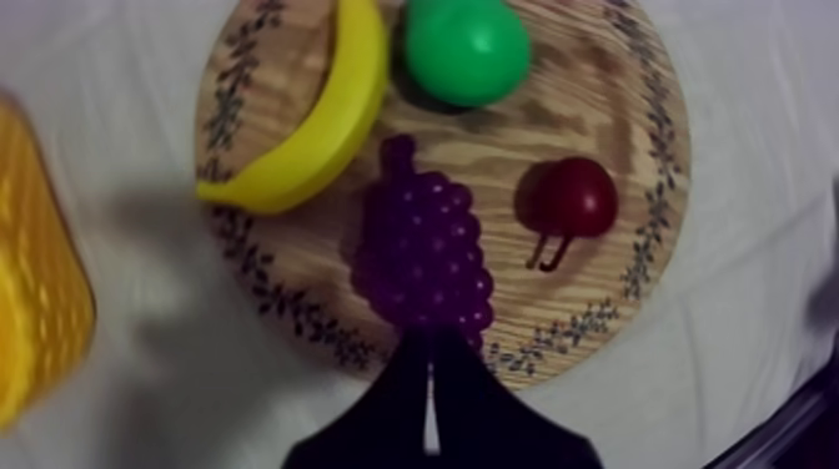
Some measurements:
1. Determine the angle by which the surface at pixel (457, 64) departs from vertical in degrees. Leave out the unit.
53
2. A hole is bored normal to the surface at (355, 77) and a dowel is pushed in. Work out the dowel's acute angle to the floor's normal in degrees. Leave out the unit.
8
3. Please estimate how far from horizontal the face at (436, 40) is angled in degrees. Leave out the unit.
42
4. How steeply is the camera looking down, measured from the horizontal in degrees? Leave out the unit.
82
